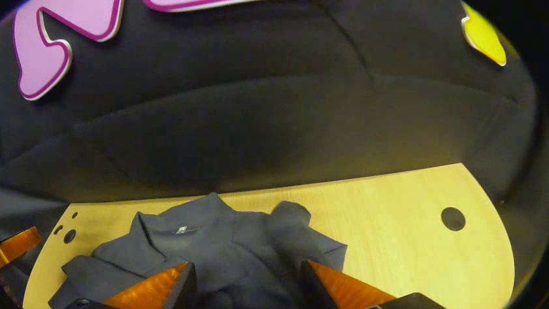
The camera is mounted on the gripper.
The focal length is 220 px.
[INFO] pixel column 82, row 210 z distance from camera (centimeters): 39
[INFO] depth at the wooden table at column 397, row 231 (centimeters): 26
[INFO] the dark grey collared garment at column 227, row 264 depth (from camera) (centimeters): 24
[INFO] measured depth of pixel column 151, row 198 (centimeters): 37
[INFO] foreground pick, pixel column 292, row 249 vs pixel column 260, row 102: pixel column 260, row 102
